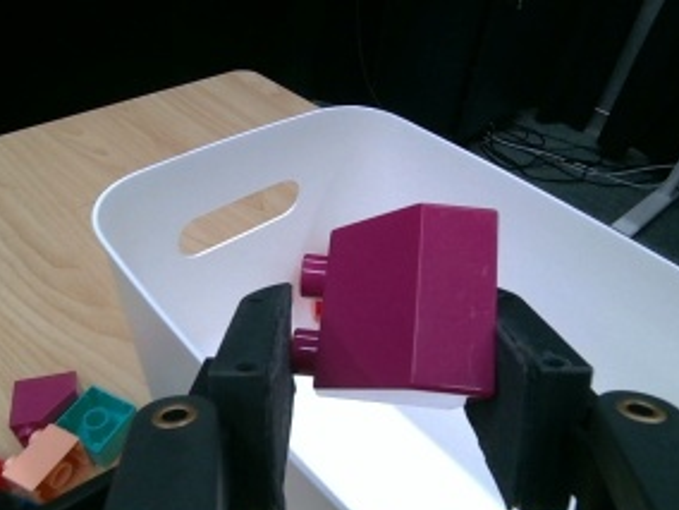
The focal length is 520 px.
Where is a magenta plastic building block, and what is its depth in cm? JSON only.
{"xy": [402, 281], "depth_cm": 8.8}
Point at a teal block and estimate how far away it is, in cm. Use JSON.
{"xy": [96, 417], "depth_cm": 28.9}
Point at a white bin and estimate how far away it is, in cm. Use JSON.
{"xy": [395, 506], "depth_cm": 28.3}
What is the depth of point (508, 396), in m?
0.079
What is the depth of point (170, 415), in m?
0.069
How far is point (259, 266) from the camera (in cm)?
32.6
